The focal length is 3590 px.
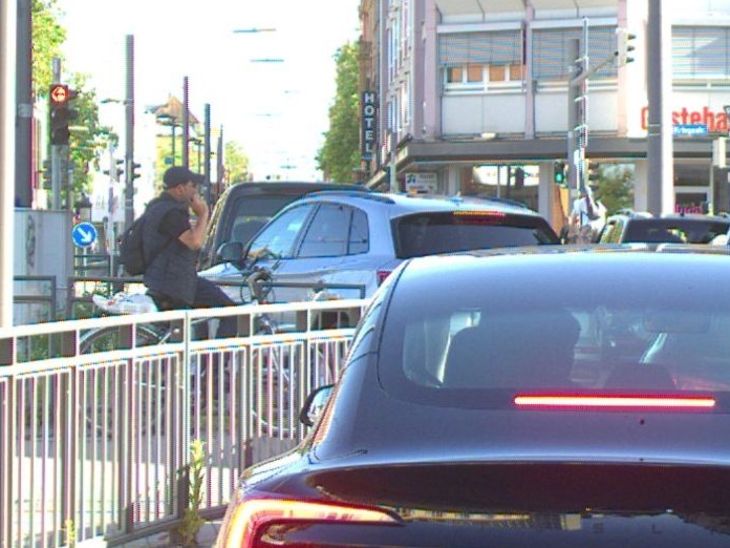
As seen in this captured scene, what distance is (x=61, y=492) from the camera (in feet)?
41.7

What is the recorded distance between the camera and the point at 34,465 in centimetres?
1248

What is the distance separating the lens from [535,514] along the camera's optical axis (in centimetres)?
686

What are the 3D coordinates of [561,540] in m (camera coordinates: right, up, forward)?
(0.37, -0.50, 6.80)

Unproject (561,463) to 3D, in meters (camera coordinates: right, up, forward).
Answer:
(0.38, -0.36, 6.90)

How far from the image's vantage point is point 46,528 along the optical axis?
12.6 m

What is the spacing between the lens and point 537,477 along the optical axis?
691 centimetres

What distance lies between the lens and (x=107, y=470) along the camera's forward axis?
43.4 ft

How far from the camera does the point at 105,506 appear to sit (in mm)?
13258

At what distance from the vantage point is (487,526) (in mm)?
6926

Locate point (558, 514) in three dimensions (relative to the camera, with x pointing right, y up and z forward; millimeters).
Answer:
(368, -453, 6808)

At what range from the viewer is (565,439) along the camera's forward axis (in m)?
6.90
